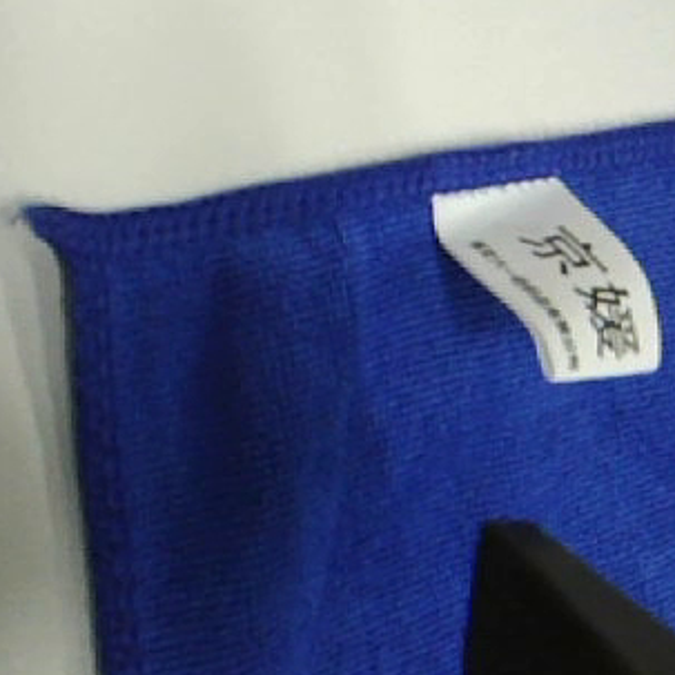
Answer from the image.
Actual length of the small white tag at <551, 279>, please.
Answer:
Approximately 3.3 centimeters.
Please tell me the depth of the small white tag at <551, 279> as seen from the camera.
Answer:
That's 14.6 centimeters.
